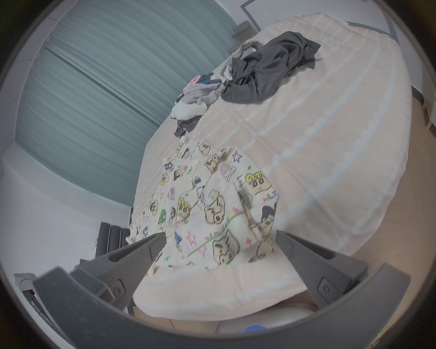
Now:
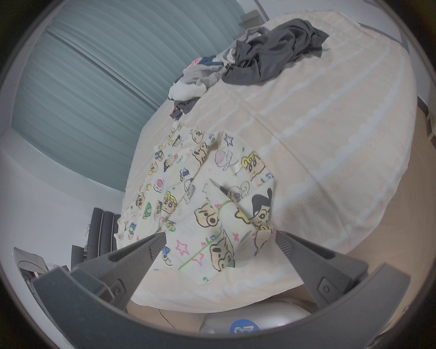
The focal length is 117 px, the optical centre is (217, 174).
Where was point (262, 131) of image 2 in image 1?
[263, 152]
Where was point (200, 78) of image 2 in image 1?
[200, 97]
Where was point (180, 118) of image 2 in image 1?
[185, 136]
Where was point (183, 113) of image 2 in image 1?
[187, 131]
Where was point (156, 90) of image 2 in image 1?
[157, 106]
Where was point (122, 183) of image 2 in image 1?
[128, 198]
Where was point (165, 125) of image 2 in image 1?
[170, 142]
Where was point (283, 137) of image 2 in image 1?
[283, 158]
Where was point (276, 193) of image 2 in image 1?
[278, 210]
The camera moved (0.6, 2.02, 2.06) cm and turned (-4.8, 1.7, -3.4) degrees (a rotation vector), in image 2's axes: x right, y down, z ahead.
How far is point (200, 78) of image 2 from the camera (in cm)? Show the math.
Same point in image 1: (200, 97)
Lens distortion: too large to triangulate
Estimated depth ≈ 39.4 cm
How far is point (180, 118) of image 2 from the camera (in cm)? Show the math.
Same point in image 1: (185, 136)
Lens distortion: small
Without the rotation = (185, 136) rotated by (4.8, -1.7, 3.4) degrees = (183, 122)
Parallax in y = 122 - 118 = 4 px, too small to triangulate
Estimated depth ≈ 45.4 cm
